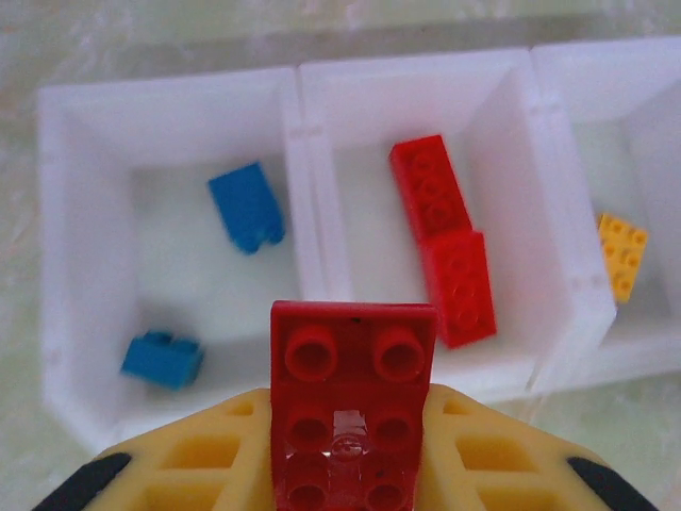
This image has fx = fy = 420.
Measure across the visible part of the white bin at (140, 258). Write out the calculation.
Physical size: about 11.9 cm
Edges: (43, 271), (316, 248)
Apparent size = sqrt((316 - 43)^2 + (271 - 248)^2) = 274 px
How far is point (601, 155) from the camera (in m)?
0.29
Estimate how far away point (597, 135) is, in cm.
29.5
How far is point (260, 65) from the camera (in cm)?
28.9
